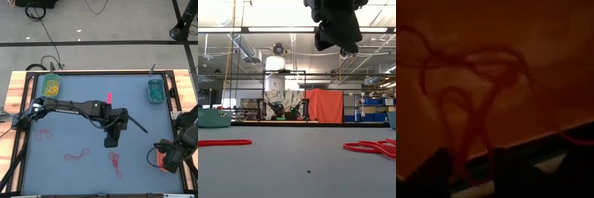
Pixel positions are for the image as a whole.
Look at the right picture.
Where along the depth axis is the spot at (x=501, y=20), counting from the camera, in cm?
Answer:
about 15.5 cm
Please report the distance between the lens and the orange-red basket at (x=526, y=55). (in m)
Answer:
about 0.165 m
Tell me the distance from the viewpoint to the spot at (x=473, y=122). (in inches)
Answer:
about 7.1 in
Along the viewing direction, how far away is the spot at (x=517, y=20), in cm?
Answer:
about 15.5 cm
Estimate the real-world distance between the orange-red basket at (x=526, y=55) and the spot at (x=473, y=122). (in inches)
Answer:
about 2.2 in
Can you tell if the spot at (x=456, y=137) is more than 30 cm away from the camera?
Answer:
no
